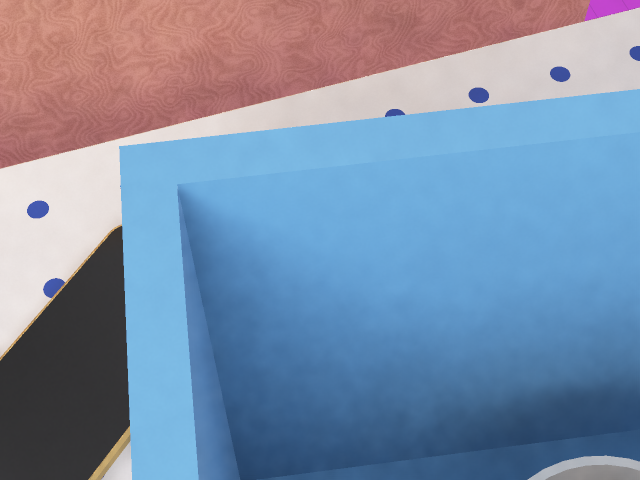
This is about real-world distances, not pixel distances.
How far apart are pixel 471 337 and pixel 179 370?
14.7cm

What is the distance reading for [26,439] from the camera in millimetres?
448

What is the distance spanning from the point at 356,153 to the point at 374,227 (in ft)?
0.101

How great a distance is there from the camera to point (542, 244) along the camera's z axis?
1.010 feet

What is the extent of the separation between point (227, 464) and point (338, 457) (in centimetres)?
9.6

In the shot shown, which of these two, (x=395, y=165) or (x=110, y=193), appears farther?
(x=110, y=193)

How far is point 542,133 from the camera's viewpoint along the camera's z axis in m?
0.267

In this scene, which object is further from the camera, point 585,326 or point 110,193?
point 110,193

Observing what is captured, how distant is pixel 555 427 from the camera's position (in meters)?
0.438

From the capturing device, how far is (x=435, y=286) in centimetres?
32.1

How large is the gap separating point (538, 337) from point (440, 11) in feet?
1.416

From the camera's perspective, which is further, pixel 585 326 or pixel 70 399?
pixel 70 399

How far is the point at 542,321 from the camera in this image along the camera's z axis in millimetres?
351

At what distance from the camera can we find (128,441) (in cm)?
45.3

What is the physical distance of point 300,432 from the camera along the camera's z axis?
1.330ft

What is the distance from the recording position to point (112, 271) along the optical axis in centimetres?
49.2

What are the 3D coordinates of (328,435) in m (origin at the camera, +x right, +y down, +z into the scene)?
(0.003, 0.077, 0.412)

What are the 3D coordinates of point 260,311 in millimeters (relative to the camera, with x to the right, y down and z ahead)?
(-18, 22, 320)

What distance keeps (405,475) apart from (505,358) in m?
0.096

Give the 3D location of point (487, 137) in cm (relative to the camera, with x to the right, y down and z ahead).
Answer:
(4.2, -2.6, 26.6)

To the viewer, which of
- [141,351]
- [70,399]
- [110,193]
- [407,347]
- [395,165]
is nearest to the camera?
[141,351]

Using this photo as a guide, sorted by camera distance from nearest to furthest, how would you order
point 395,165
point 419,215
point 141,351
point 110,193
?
point 141,351, point 395,165, point 419,215, point 110,193

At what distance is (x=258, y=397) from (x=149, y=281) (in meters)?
0.138
